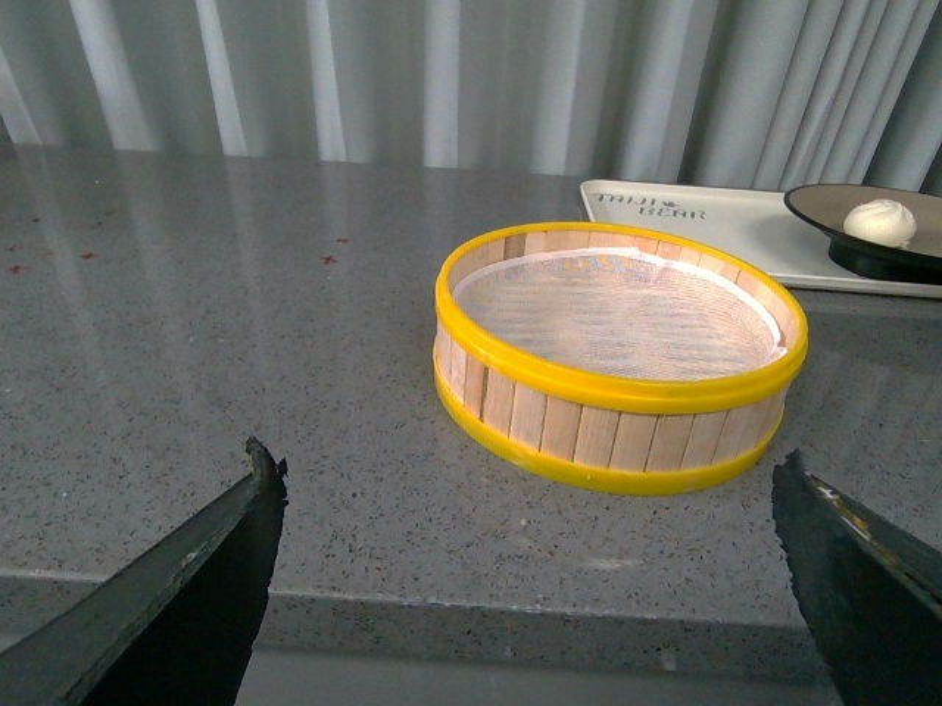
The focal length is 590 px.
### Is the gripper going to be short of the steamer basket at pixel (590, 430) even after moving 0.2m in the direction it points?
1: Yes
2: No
2

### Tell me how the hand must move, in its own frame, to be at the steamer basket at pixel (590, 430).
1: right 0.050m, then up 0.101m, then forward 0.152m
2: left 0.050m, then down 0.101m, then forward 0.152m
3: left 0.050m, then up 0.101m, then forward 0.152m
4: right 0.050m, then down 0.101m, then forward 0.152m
4

